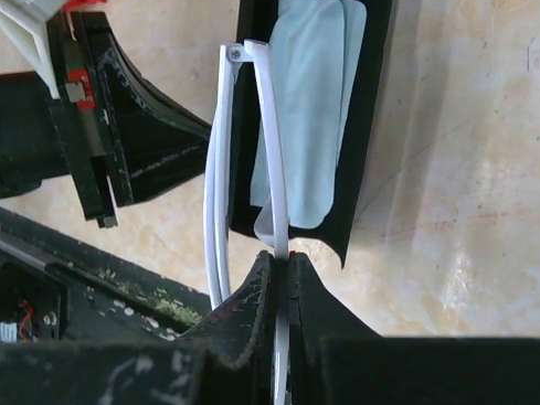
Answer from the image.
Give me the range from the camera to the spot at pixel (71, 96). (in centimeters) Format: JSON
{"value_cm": 19.4}
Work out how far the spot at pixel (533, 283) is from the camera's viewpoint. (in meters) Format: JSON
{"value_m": 0.202}
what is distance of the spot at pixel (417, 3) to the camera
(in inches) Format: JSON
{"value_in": 8.9}
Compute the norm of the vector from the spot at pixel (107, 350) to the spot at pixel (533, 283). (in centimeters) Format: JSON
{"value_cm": 22.2}
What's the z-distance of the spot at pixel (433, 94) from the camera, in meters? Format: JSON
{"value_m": 0.225}
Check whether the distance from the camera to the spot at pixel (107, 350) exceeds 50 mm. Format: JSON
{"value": false}
